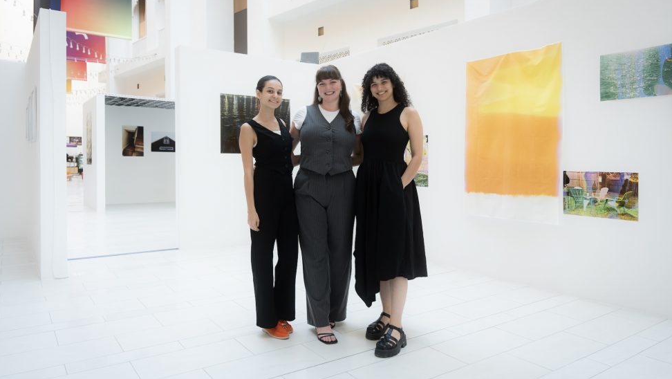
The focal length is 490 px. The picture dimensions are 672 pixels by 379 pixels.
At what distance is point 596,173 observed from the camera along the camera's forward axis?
4.27m

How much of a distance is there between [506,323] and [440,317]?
1.60 ft

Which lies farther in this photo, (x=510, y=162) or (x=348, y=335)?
(x=510, y=162)

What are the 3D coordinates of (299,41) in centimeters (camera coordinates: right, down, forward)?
(-104, -422, 1406)

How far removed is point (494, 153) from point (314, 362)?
9.95ft

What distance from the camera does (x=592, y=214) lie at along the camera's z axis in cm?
430

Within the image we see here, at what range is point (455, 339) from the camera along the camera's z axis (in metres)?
3.39

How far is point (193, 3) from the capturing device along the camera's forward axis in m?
16.7

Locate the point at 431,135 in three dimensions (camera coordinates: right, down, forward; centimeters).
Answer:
(114, -64, 586)

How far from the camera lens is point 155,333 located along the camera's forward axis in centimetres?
350

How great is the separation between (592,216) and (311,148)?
2.67 metres

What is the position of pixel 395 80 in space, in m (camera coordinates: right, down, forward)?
(0.38, -0.71, 3.20)

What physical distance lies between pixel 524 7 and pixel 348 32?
809 cm

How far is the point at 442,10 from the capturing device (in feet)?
33.2

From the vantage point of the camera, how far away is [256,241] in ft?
10.8

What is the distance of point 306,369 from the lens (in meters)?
2.88

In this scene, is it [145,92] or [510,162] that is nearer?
[510,162]

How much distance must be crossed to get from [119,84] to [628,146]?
22.7 m

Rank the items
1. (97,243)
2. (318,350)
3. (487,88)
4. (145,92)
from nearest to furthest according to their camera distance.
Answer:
(318,350) < (487,88) < (97,243) < (145,92)

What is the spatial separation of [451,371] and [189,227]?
4.88 m

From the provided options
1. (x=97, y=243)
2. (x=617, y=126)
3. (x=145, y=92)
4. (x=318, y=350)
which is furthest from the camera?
(x=145, y=92)

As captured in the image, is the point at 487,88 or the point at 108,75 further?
the point at 108,75

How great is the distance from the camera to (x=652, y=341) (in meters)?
3.38
